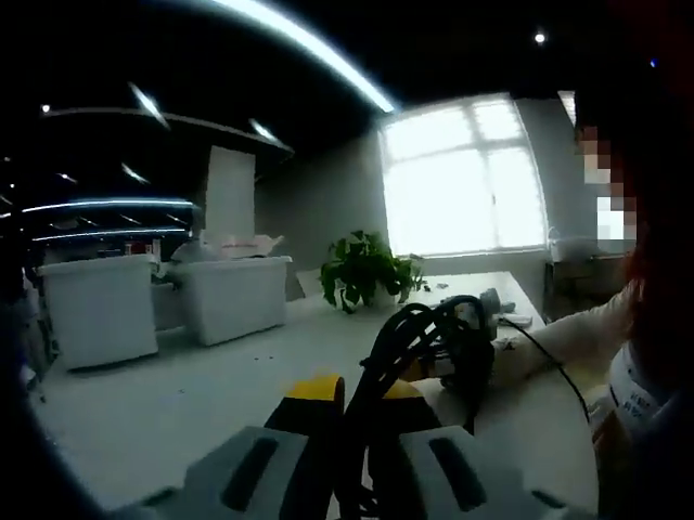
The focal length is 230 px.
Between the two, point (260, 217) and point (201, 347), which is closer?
point (201, 347)

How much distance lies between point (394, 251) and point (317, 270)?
1185mm

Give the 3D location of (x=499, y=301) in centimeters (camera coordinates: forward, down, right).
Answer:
(25.9, 5.0, 19.3)

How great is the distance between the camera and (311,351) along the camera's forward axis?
20.52 inches

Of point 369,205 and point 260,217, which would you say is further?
point 260,217

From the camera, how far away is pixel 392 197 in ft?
8.325

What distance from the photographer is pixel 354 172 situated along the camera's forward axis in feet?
9.088

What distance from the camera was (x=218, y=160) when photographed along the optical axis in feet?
7.931

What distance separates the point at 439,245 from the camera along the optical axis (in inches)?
89.75

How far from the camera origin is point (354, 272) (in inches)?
35.17

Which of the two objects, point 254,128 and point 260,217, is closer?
point 254,128

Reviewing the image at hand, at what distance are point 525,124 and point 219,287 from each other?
2.808m

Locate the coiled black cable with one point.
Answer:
[428,336]

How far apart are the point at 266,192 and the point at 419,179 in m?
2.788

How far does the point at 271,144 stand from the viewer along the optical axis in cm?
287.3

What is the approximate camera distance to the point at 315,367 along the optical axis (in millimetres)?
431

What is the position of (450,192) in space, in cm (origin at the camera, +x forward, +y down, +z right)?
(216.5, -75.5, 99.9)

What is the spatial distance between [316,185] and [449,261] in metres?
2.091
